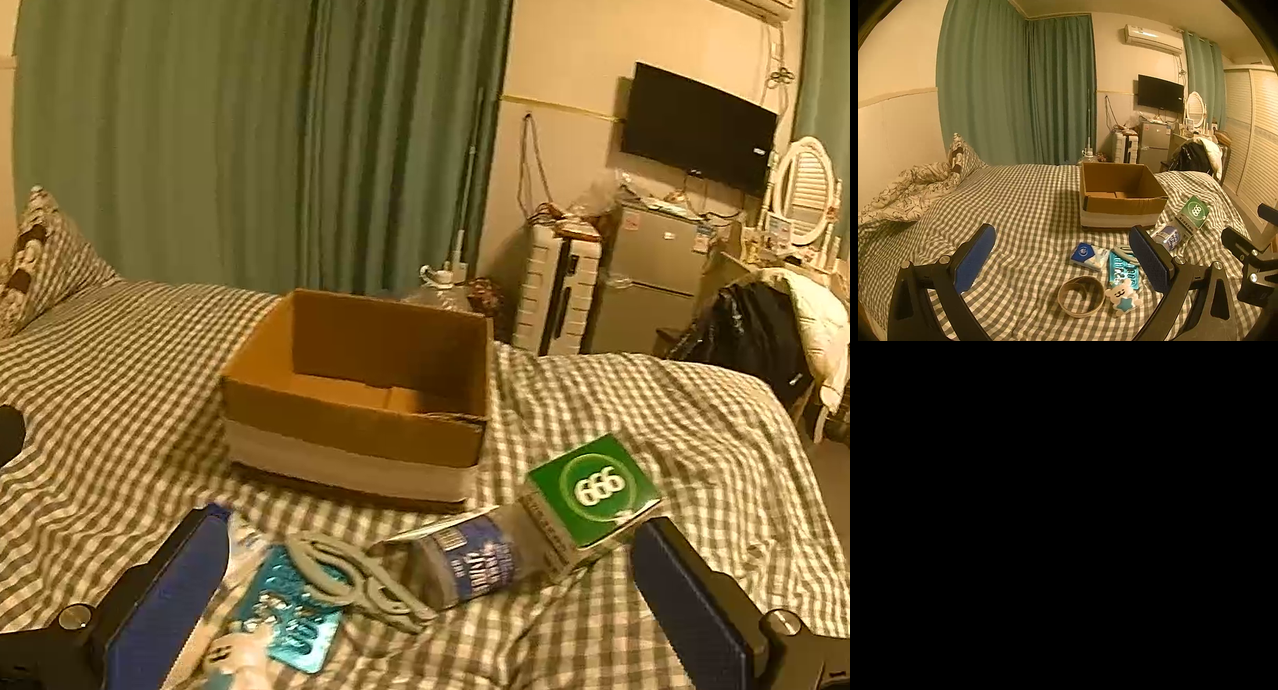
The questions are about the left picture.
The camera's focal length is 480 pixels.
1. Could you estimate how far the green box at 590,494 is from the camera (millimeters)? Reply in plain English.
The green box at 590,494 appears at a camera distance of 336 mm.
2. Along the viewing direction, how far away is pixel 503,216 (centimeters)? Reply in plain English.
The camera is separated from pixel 503,216 by 218 cm.
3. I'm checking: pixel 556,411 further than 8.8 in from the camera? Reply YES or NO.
YES
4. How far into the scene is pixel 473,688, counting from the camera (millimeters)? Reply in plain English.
Seen from the camera, pixel 473,688 lies at a depth of 273 mm.
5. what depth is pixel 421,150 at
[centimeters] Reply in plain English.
From where the picture was taken, pixel 421,150 is about 217 cm away.
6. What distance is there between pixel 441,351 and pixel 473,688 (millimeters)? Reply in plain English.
distance from pixel 441,351 to pixel 473,688 is roughly 355 mm
